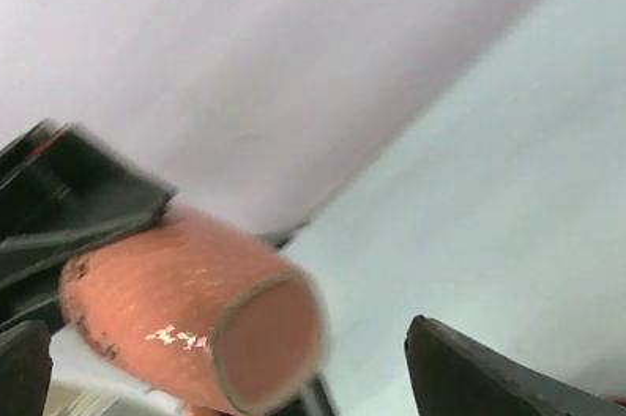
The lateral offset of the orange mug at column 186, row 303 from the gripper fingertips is 0.5 inches left.
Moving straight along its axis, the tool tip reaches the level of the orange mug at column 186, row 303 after 1.1 inches.
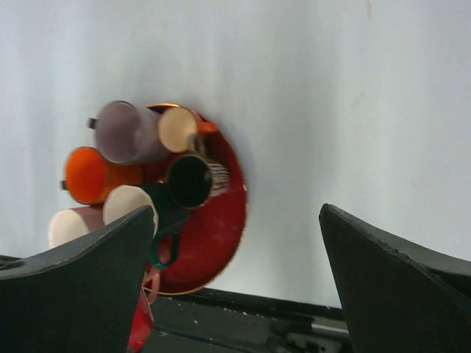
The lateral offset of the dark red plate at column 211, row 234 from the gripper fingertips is 1.6 inches left.
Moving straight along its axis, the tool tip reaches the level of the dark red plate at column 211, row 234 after 5.2 inches.
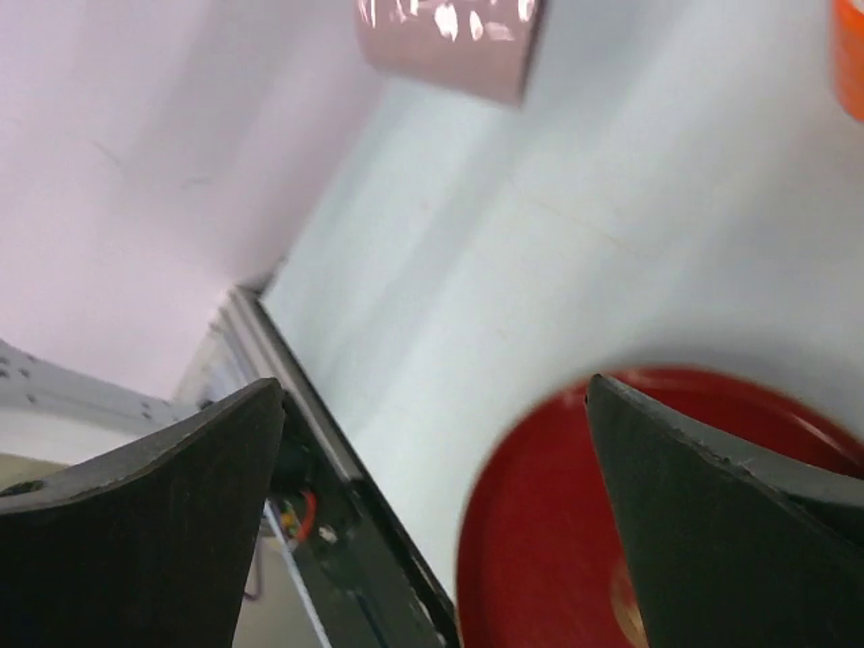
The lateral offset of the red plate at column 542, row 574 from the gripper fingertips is 3.2 inches right.
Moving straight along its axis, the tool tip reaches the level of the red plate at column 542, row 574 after 0.5 inches.
